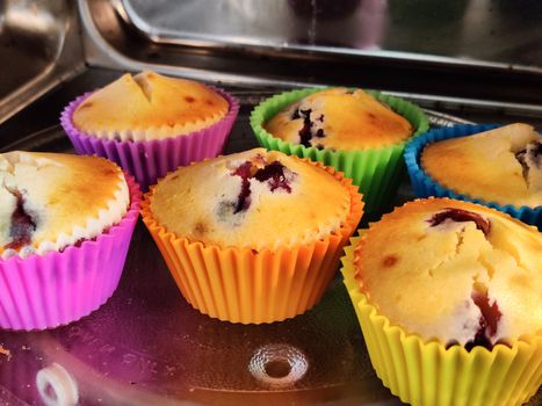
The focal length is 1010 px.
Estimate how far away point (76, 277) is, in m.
0.333
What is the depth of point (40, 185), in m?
0.331
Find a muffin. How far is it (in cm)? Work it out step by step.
Location: (252, 232)
Opposite edges: (152, 234), (354, 227)
Apparent size = √((354 - 152)² + (234 - 227)²) = 202 px
True size ≈ 6.7 cm
Depth = focal length · true size / apparent size = 1010 · 6.7 / 202 = 33.5 cm
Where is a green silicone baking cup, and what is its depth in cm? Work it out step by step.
Location: (348, 162)
Opposite edges: (251, 116), (404, 167)
Apparent size = √((404 - 251)² + (167 - 116)²) = 161 px
True size ≈ 6.3 cm
Depth = focal length · true size / apparent size = 1010 · 6.3 / 161 = 39.5 cm
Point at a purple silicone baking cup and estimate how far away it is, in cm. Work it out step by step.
Location: (153, 150)
Opposite edges: (74, 147), (225, 140)
Apparent size = √((225 - 74)² + (147 - 140)²) = 151 px
True size ≈ 6.0 cm
Depth = focal length · true size / apparent size = 1010 · 6.0 / 151 = 40.1 cm
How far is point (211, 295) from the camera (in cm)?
34.2
